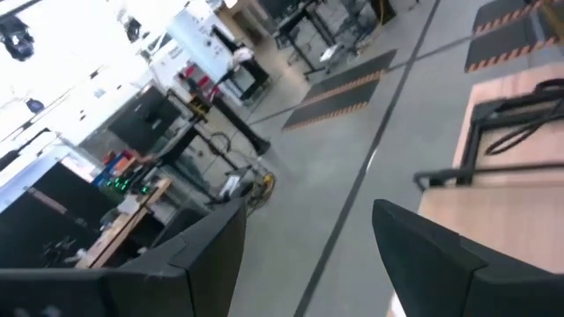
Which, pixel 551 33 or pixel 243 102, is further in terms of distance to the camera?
pixel 243 102

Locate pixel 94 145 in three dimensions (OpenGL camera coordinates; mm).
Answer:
(-2405, 196, -3586)

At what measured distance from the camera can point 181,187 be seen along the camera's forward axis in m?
3.233

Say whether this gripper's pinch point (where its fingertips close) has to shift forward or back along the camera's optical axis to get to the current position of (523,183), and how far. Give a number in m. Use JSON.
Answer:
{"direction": "forward", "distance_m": 0.221}

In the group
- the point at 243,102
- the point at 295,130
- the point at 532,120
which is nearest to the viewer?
the point at 532,120

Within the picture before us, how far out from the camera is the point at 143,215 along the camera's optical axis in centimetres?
248.6

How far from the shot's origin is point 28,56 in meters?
3.512

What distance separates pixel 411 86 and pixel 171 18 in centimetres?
419.3

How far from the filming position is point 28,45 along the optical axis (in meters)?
3.506

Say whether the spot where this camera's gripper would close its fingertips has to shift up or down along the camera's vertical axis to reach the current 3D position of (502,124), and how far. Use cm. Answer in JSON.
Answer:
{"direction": "up", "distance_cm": 9.3}

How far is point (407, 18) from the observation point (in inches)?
142.56

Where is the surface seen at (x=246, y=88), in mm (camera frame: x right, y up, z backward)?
(-766, 1457, -5722)

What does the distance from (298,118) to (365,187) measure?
76.32 inches

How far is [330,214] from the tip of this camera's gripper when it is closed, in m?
2.025

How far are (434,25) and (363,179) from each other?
2091 mm

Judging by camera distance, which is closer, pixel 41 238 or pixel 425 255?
pixel 425 255

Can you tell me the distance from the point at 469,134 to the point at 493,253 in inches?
25.52

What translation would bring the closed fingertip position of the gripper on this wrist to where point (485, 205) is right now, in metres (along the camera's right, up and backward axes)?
(0.234, -0.035, -0.234)

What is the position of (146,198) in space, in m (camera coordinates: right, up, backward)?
(-1.223, -0.332, -2.523)

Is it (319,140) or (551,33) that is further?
(319,140)

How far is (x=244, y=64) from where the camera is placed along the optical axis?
221.50 inches

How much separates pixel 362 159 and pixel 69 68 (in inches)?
157.79

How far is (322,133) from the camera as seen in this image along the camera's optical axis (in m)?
3.049

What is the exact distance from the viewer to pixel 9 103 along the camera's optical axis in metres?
3.383

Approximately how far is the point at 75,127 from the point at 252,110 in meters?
2.870

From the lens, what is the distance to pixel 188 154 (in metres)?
3.534

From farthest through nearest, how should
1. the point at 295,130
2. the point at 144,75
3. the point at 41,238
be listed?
the point at 144,75 → the point at 295,130 → the point at 41,238
